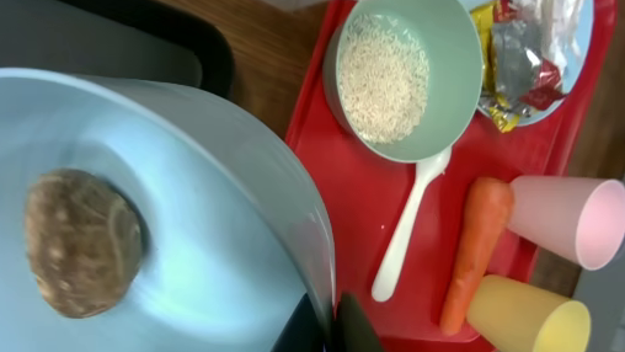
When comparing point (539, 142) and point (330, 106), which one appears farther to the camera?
point (539, 142)

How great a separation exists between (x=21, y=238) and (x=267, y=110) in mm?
170

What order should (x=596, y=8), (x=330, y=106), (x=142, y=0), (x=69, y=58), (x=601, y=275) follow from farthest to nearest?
(x=601, y=275) → (x=596, y=8) → (x=330, y=106) → (x=69, y=58) → (x=142, y=0)

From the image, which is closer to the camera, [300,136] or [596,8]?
[300,136]

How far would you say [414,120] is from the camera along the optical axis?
11.84 inches

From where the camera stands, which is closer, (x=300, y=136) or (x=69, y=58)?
(x=69, y=58)

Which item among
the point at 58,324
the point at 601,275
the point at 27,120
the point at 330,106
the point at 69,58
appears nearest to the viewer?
the point at 27,120

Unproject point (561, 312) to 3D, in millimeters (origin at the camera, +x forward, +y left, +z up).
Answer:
(317, -205, -112)

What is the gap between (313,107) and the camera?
28.0 centimetres

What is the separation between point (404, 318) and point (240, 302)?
0.805 ft

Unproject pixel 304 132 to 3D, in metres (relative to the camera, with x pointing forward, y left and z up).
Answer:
(0.281, 0.005, 0.031)

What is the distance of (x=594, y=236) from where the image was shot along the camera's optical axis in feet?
1.035

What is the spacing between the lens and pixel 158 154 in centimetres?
12.7

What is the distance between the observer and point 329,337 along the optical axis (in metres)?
0.076

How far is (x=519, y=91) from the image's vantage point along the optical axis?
28.2 cm

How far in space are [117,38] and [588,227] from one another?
0.362m

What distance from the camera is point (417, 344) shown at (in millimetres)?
358

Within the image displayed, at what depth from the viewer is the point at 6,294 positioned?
12.2cm

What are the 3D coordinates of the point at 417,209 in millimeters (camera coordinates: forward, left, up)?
(329, -88, -28)

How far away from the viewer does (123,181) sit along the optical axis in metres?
0.136

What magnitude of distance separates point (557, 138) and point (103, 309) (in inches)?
16.53

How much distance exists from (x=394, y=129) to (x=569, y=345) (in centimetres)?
24.3
